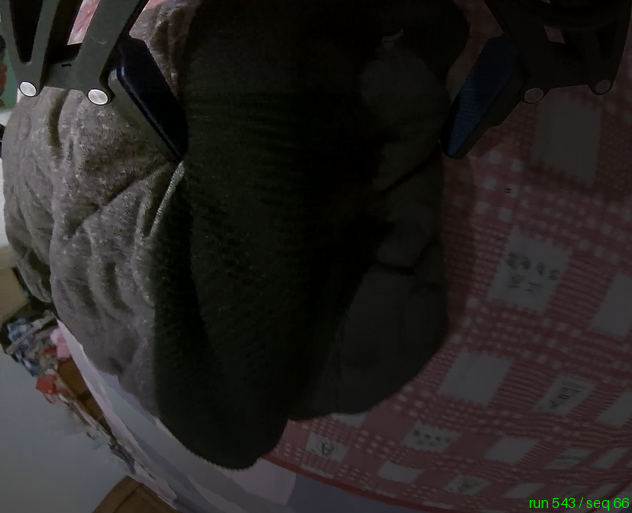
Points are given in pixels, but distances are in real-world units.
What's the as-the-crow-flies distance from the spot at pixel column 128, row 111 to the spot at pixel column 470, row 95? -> 11.7cm.
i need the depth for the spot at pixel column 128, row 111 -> 5.4cm.
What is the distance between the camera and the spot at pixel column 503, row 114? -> 5.9cm.
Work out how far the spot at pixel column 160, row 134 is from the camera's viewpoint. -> 7.1cm.
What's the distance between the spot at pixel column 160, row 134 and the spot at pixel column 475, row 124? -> 11.2cm.
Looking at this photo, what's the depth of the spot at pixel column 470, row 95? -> 6.5cm.
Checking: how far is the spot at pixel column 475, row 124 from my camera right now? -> 6.8cm.
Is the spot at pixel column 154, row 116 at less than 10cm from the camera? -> Yes.
